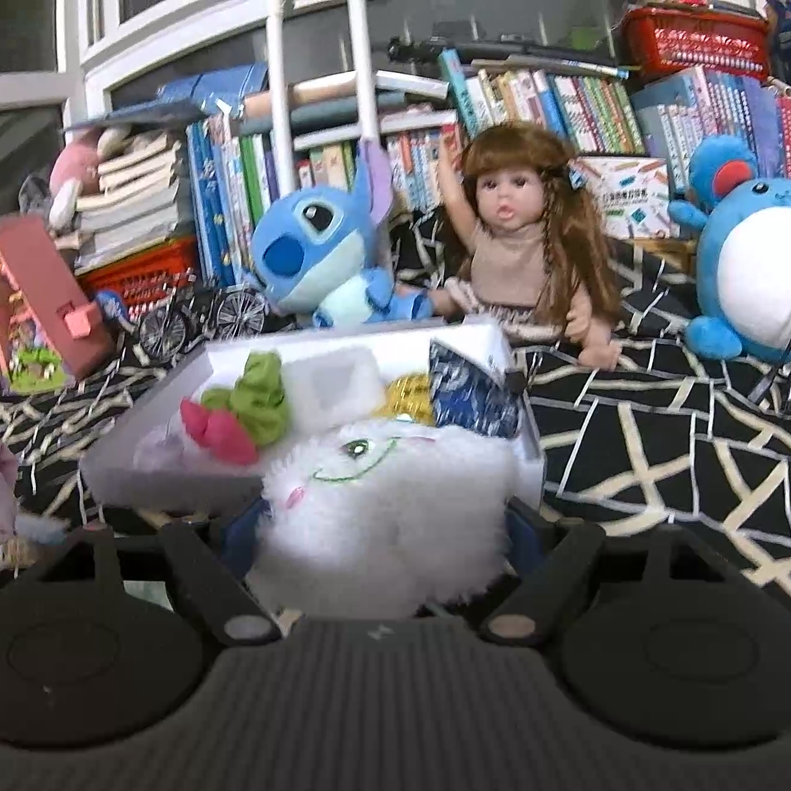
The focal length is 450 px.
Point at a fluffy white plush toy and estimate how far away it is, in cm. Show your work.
Location: (388, 517)
Edges: (271, 509), (505, 533)
Size in the image = √((505 − 271)² + (533 − 509)²) = 235 px
True size ≈ 7.4 cm
Depth = focal length × true size ÷ size in the image = 450 × 7.4 ÷ 235 = 14.2 cm
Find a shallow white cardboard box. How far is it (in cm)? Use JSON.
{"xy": [223, 490], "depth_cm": 25.1}
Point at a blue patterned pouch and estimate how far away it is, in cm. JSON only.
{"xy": [470, 399], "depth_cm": 24.5}
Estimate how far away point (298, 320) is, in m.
0.574
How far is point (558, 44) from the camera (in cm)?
58.1
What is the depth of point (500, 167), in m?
0.369
